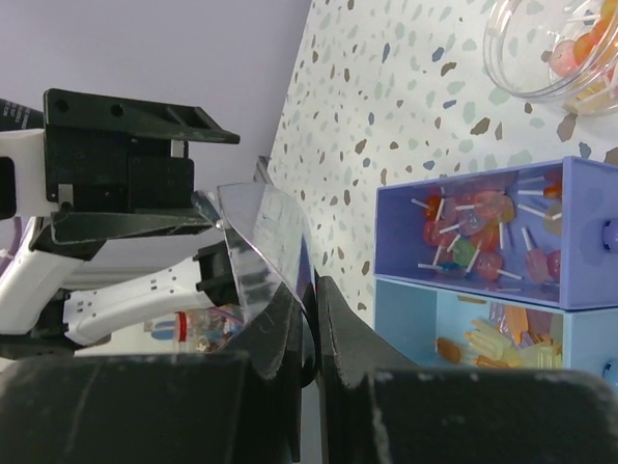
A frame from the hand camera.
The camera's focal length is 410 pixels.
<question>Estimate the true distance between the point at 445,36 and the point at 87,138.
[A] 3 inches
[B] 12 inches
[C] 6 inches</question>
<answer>B</answer>
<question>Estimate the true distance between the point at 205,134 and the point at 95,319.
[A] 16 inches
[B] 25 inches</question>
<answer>A</answer>
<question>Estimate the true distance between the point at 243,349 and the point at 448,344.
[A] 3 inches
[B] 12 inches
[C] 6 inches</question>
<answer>B</answer>
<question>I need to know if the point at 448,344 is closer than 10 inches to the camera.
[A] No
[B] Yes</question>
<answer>A</answer>
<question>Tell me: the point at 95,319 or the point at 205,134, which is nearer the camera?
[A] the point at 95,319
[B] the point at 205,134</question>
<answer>B</answer>
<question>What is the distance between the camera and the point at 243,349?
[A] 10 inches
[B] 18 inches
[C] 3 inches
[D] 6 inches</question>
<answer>C</answer>
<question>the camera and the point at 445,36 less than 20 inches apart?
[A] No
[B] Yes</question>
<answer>B</answer>
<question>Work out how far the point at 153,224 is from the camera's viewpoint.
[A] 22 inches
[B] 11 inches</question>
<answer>B</answer>
